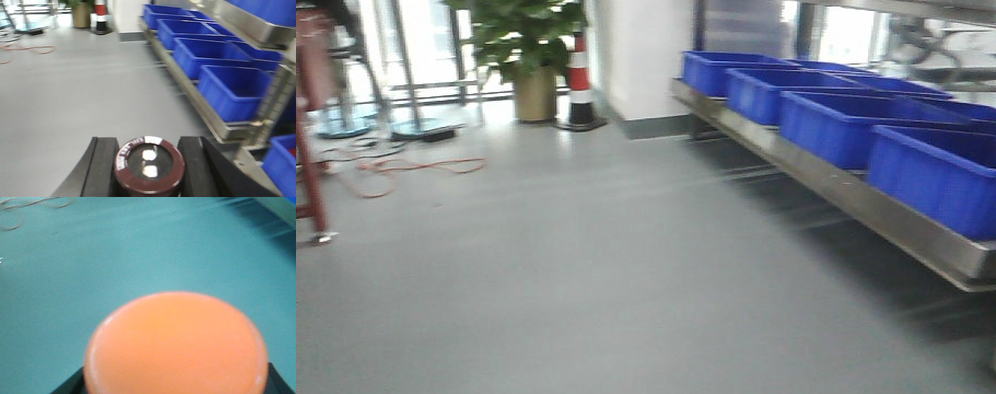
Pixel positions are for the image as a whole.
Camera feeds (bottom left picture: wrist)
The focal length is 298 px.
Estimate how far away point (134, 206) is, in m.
2.164
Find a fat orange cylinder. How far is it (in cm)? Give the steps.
Pixel: (174, 353)
Endpoints: (84, 374), (267, 374)
Span in the image = 267 − 84 = 183 px
Real span ≈ 4.8 cm
Distance from the camera = focal length × real span ÷ span in the image = 298 × 4.8 ÷ 183 = 7.8 cm
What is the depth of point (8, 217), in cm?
204.4
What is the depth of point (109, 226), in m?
1.986
